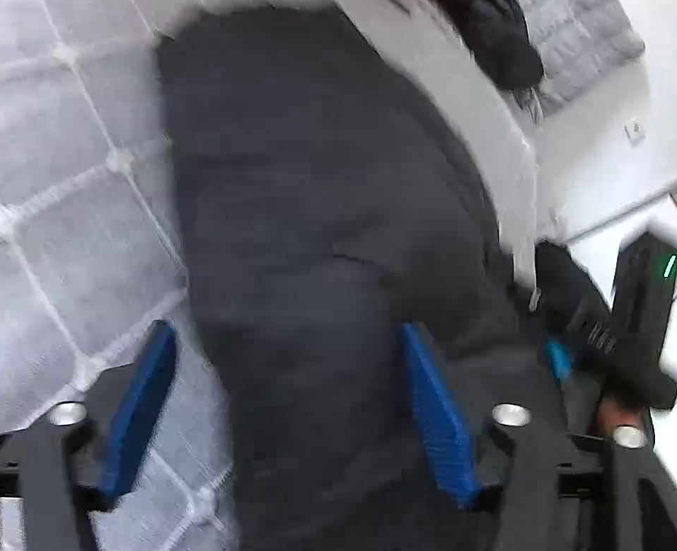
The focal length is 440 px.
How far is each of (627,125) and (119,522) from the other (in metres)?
2.24

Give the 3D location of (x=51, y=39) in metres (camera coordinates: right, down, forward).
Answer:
(-0.130, -0.105, 0.144)

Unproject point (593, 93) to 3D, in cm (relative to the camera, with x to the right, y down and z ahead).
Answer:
(120.7, -77.6, 162.6)

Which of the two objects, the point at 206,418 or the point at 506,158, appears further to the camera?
the point at 506,158

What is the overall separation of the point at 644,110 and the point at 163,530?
2.25m

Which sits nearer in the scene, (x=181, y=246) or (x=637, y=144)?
(x=181, y=246)

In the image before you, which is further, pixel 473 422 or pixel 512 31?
pixel 512 31

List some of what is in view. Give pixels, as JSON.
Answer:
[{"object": "dark padded coat", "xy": [324, 194]}]

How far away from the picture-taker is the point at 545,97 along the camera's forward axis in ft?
5.20

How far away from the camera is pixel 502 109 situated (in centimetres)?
108.5

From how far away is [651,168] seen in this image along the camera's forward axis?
1713 mm

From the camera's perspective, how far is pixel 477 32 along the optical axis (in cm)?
101.5

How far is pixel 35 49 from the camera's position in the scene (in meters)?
0.14

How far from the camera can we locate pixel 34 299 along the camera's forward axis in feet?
0.39

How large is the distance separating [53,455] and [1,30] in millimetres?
179

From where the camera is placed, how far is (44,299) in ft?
0.40

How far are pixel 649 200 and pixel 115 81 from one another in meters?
2.40

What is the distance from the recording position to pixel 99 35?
0.552ft
